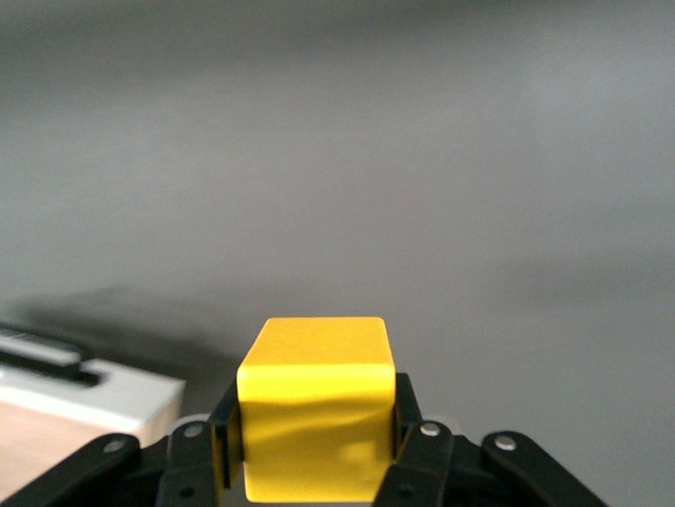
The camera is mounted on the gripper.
<question>Quick one: depth of the surface at (21,58) (centimeters)? No need to be exact. Write numbers in words.</question>
<answer>forty-five centimetres</answer>
<question>What distance is the surface at (586,87) from the camera at (centimeters)? No need to be exact. Write numbers in words.</question>
<answer>forty-three centimetres</answer>
<question>Could you check if the surface at (227,186) is closer to the camera than 100 centimetres? True or false?</question>
<answer>true</answer>
<question>How much distance lies between the surface at (21,58) and the surface at (373,163), point to point (centimeters)? No need to be exact. Write numbers in words.</question>
<answer>forty-one centimetres</answer>
<question>Guess how far the surface at (231,55) is from the lens. [centimeters] No need to be exact. Write numbers in words.</question>
<answer>forty-four centimetres</answer>
<question>What's the camera's distance to the surface at (264,144) (centimeters)? No need to be exact. Write numbers in words.</question>
<answer>forty-six centimetres</answer>
<question>At what distance from the camera does the surface at (373,163) appear (centimeters)? No need to be exact. Write numbers in words.</question>
<answer>forty-six centimetres</answer>
